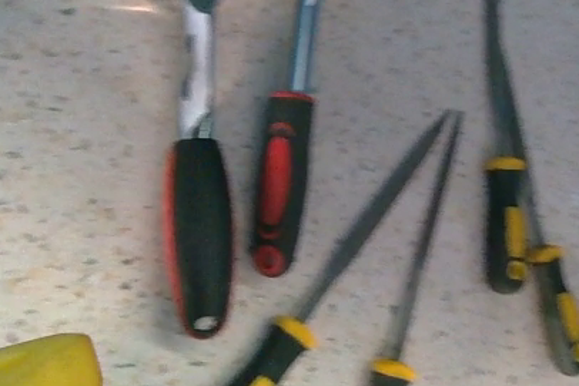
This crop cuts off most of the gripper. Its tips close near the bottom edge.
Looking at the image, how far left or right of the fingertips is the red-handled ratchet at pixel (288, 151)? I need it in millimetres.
Left by 24 mm

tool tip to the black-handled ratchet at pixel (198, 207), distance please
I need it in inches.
4.2 in

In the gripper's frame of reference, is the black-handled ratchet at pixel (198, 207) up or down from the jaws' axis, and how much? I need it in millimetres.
Down by 23 mm

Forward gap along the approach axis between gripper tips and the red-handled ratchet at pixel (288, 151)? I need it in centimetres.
11.1 cm

